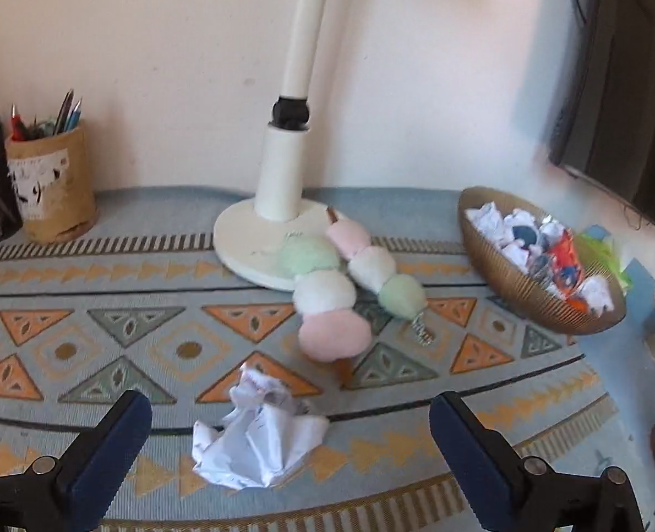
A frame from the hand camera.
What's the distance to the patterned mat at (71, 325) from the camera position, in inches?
8.2 inches
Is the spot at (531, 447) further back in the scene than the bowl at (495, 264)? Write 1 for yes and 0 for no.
0
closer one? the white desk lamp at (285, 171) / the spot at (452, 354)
the spot at (452, 354)
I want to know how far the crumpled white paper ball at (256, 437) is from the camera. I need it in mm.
137 millimetres
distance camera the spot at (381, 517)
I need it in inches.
6.2 inches
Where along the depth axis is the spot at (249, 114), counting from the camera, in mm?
352 millimetres
